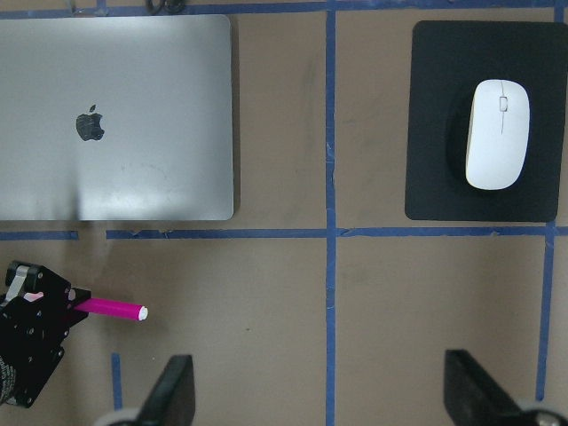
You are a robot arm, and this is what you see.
Q1. teleop here, will the mouse fit between the pads at 100 mm open?
Options: No | Yes
A1. Yes

Q2. How long is the mouse at its longest point?
Options: 110 mm | 195 mm
A2. 110 mm

Q3. How far into the scene is the mouse, counting from the camera?
Options: 410 mm | 197 mm
A3. 410 mm

